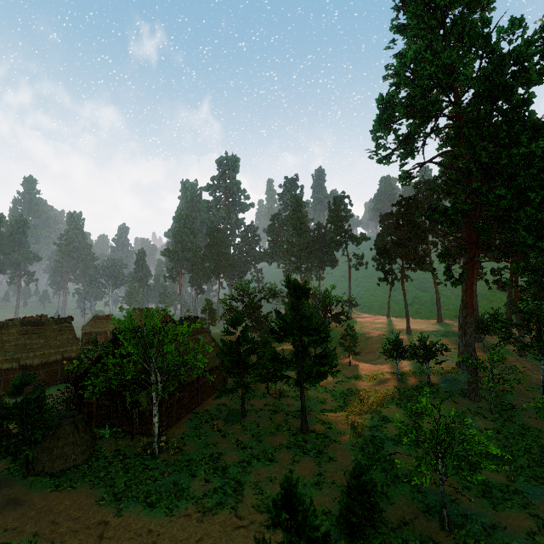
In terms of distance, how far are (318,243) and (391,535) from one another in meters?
63.5

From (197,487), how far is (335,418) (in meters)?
11.3

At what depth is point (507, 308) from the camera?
45.2m

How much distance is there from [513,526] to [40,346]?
4433cm

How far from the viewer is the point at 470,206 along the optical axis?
84.3 feet

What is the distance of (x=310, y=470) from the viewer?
16.3m

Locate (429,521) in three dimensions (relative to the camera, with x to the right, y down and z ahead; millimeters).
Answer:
(7210, 11408, 12438)

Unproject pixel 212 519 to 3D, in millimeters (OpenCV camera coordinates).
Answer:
(-2954, 12212, 13406)

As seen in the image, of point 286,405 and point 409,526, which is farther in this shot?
point 286,405

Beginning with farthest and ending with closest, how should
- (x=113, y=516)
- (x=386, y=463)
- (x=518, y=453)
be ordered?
(x=518, y=453) → (x=386, y=463) → (x=113, y=516)

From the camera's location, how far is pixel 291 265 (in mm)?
78500

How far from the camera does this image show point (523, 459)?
1694 centimetres

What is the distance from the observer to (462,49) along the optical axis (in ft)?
89.5

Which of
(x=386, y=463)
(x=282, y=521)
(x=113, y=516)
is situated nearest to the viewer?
(x=282, y=521)

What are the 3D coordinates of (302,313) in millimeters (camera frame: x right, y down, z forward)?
(2453, 3351, 22109)

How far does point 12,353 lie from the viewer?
30.9m

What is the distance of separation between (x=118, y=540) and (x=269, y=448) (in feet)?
30.5

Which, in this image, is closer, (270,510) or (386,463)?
(270,510)

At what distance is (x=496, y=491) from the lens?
13.9 metres

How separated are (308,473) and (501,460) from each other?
474 inches

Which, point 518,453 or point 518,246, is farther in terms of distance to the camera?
point 518,246

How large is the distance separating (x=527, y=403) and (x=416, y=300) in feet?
199

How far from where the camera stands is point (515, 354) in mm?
35500
